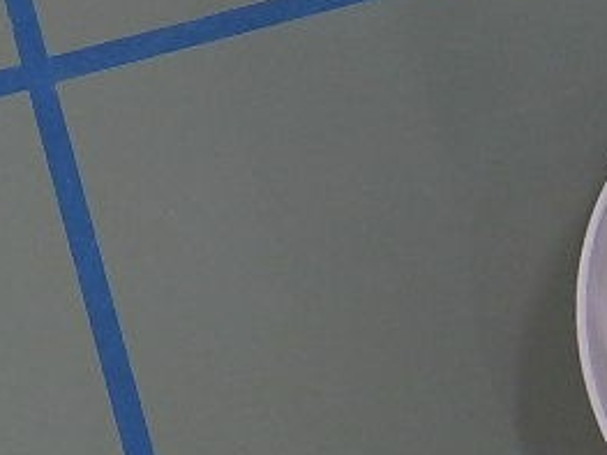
Q1. Can you measure the spot at pixel (285, 107) to the spot at pixel (490, 377)? In meters, please. Reply in plain English.
A1. That's roughly 0.124 meters.

Q2. From the camera, how far is the spot at pixel (342, 442)? In meters, please. Reply in plain English.
A2. The depth is 0.382 meters.

Q3. how far away is the spot at pixel (42, 239) from the camera in this shot
In meters, please. Reply in plain English.
A3. It's roughly 0.382 meters from the lens.

Q4. Along the viewing direction, how far away is the spot at pixel (178, 114)? In meters, please. Reply in plain English.
A4. Around 0.395 meters.

Q5. how far the spot at pixel (342, 442) from the spot at pixel (42, 239)
In meters, please. Reply in plain English.
A5. Around 0.130 meters.

Q6. Distance, the spot at pixel (215, 391) to the spot at pixel (231, 266)? In meters, please. Reply in plain English.
A6. 0.045 meters

Q7. Estimate how far from the lens the spot at pixel (215, 391) is. In meters, please. Reply in plain English.
A7. It's roughly 0.380 meters from the lens.

Q8. Tell me the distance from the camera to the spot at pixel (231, 266). In meters, please. Reply in plain English.
A8. It's 0.388 meters away.

